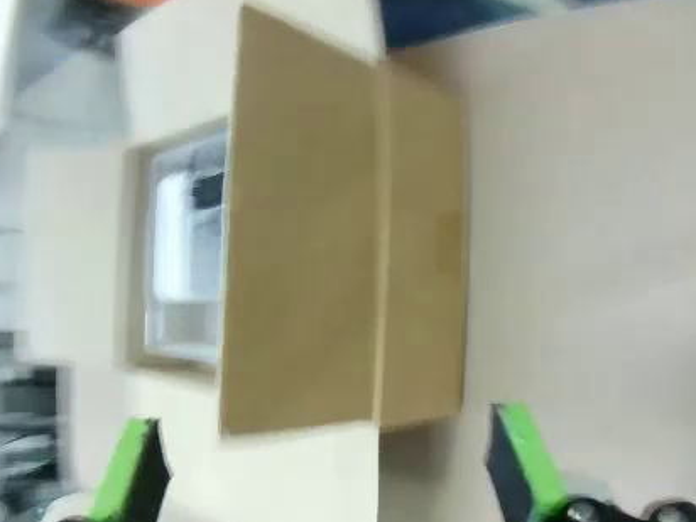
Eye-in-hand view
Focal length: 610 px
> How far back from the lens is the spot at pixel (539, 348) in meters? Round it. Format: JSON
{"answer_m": 0.42}
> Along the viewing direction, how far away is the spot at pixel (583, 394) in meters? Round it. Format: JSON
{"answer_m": 0.39}
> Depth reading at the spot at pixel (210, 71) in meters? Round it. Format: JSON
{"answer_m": 0.51}
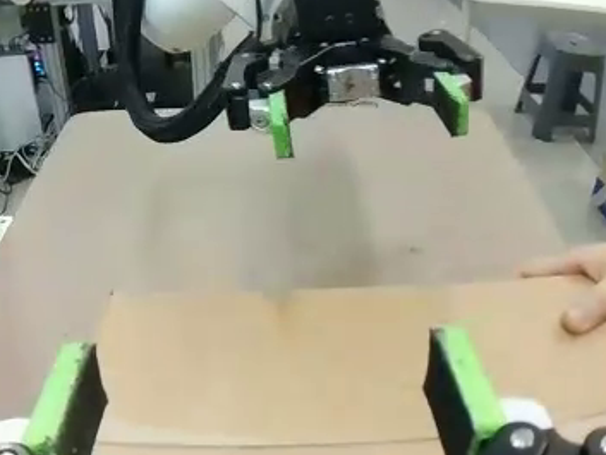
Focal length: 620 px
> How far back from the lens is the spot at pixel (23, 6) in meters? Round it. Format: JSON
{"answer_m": 2.00}
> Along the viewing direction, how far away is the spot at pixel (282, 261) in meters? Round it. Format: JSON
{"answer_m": 0.59}
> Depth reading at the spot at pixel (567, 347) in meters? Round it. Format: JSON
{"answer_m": 0.37}
